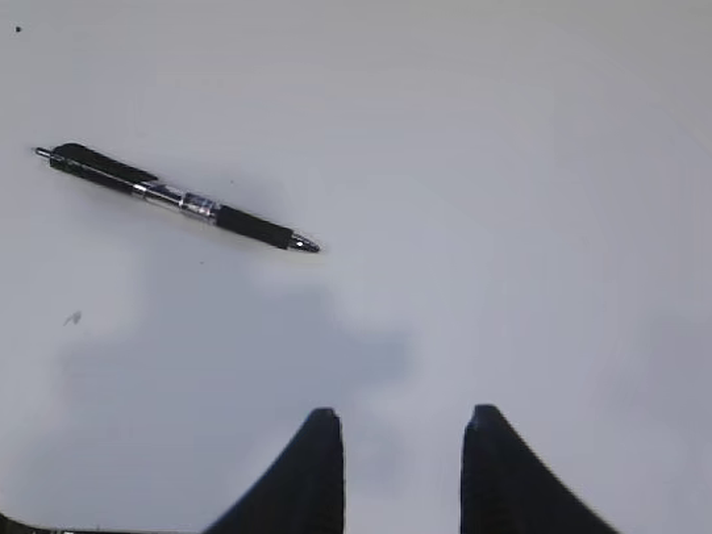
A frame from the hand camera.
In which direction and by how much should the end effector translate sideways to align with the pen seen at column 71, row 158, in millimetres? 158 to the left
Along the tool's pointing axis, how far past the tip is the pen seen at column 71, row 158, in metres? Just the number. 0.225
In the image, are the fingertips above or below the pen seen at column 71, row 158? below
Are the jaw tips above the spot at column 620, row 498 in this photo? yes
